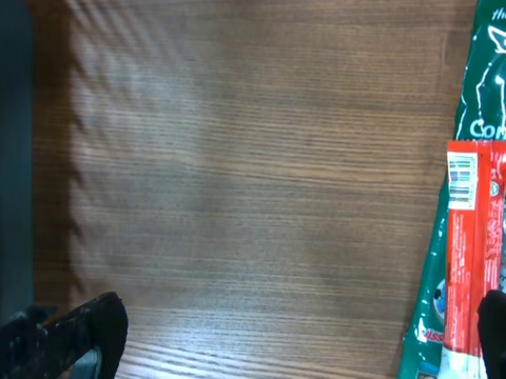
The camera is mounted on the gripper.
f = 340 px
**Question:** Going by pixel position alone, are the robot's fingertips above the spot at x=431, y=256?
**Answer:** no

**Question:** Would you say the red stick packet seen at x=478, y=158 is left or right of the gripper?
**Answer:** right

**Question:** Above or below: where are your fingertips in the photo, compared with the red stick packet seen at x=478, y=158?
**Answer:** below

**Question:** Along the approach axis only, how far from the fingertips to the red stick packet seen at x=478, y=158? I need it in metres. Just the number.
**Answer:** 0.108

